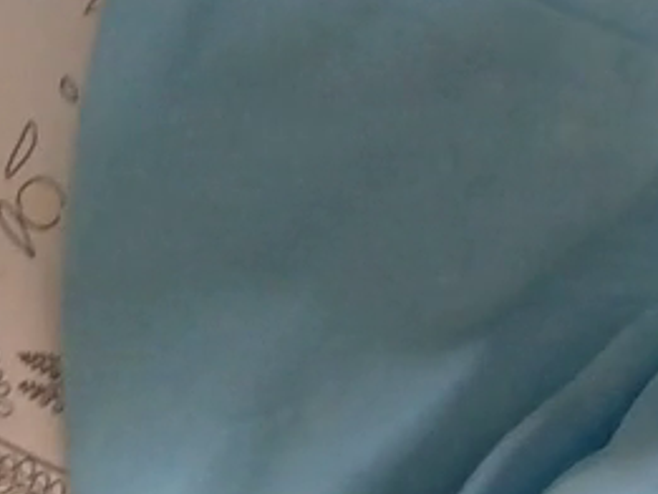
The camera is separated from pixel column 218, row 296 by 5 inches.
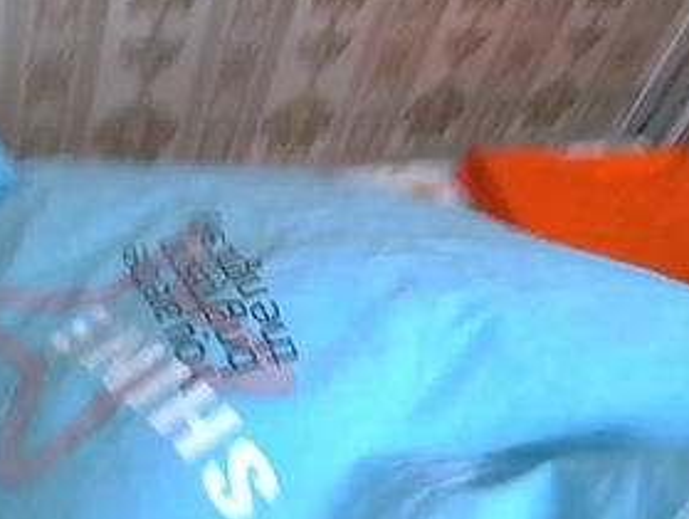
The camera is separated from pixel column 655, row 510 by 15 inches.
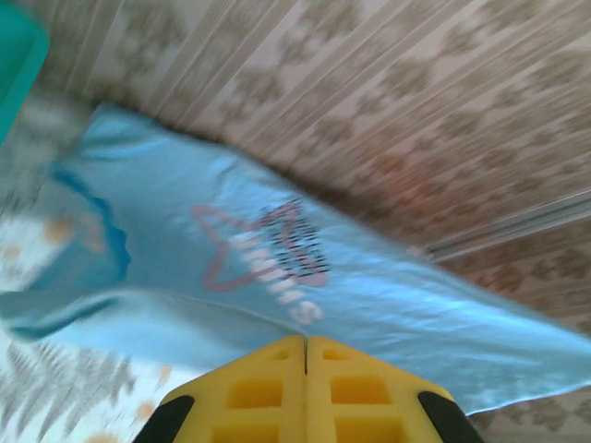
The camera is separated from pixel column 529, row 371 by 13 inches.
